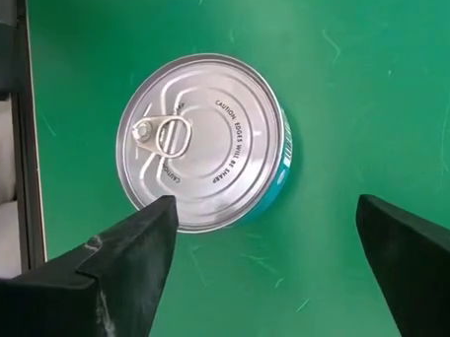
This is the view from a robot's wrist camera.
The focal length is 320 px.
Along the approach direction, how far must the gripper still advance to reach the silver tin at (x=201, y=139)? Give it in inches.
About 2.2 in, forward only.

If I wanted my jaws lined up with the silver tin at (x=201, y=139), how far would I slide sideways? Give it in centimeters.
It's 3.2 cm left.

